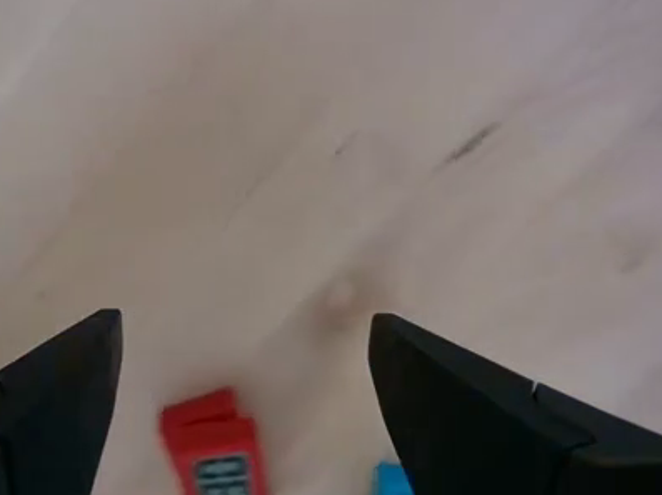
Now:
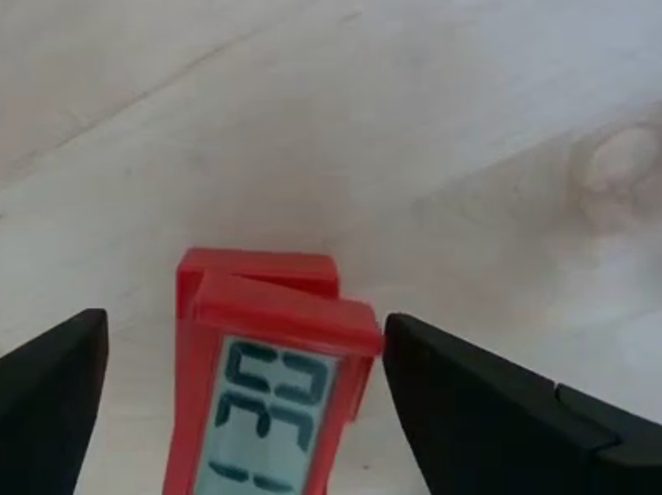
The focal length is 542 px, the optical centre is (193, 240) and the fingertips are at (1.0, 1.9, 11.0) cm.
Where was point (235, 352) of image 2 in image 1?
[198, 466]
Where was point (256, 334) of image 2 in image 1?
[205, 453]
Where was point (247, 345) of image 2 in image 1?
[202, 461]
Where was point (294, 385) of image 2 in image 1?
[230, 470]
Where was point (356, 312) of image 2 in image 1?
[246, 424]
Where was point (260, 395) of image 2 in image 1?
[216, 480]
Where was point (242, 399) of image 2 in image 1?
[209, 485]
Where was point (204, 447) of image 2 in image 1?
out of view
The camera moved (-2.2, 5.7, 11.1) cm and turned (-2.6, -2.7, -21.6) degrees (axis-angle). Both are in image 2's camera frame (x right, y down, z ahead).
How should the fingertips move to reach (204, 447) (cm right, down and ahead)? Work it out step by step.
Match in image 1: out of view, so can't triangulate
Depth by eye ≈ 10.4 cm
Right of the camera = (x − centre x) × depth ÷ focal length = (204 − 193) × 10.4 ÷ 542 = 0.2 cm
Down from the camera = (y − centre y) × depth ÷ focal length = (447 − 240) × 10.4 ÷ 542 = 4.0 cm
Offset = (right, down, depth) − fingertips = (0.2, 4.0, 10.4) − (1.0, 1.9, 11.0) = (-0.8, 2.1, -0.6) cm
Would the fingertips close on that exact spot? maybe
